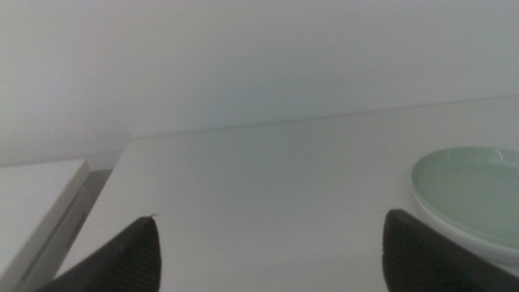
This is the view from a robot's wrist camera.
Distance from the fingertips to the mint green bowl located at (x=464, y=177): 409 mm.
